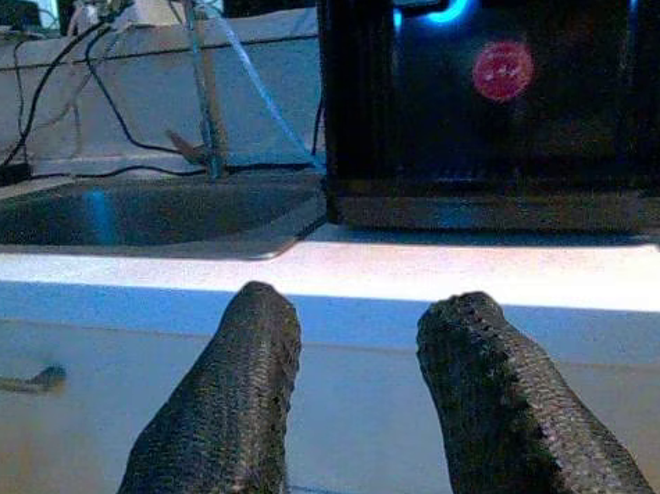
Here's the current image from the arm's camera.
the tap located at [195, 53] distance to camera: 81.2 cm.
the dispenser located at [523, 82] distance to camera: 43.2 cm.
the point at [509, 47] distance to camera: 42.8 cm.
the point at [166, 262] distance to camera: 41.0 cm.
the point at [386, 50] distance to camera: 45.2 cm.
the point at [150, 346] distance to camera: 38.7 cm.
